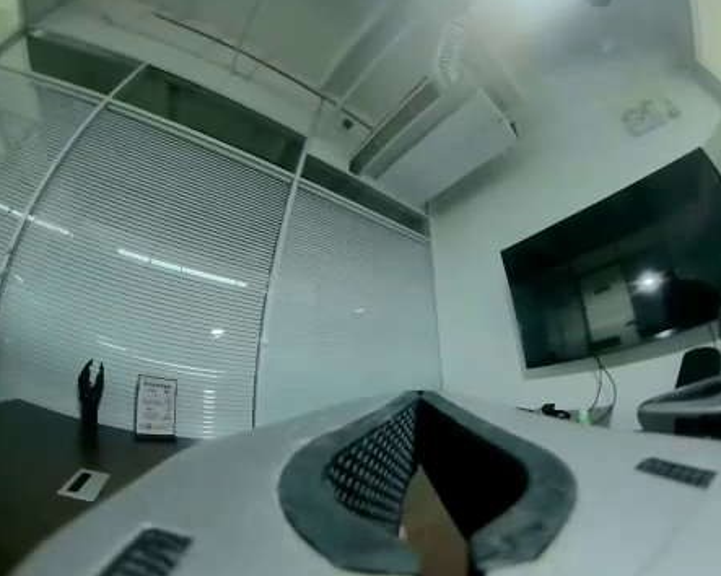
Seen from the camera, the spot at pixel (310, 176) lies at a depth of 165 cm.
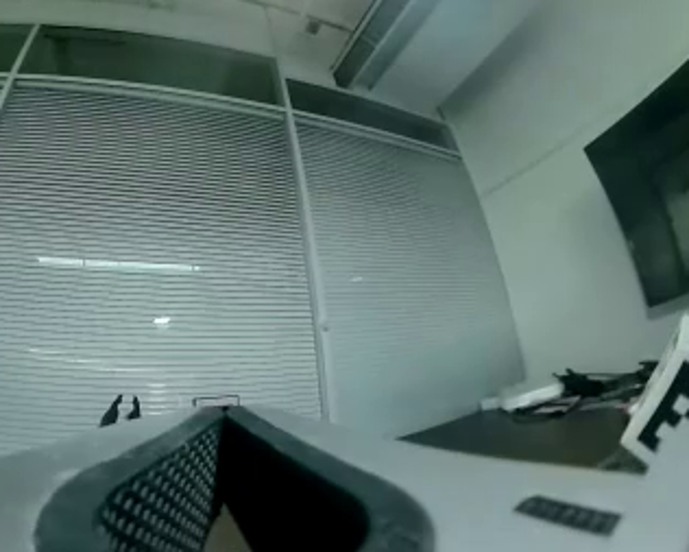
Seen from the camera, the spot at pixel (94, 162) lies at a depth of 90 cm.
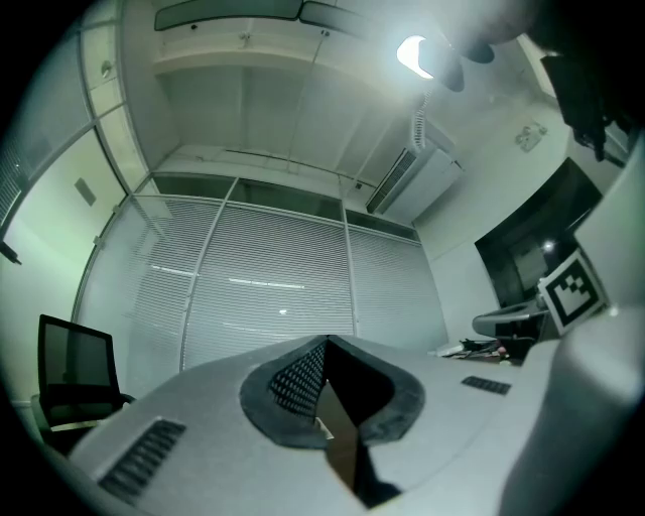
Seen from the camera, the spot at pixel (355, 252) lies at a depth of 157 cm.
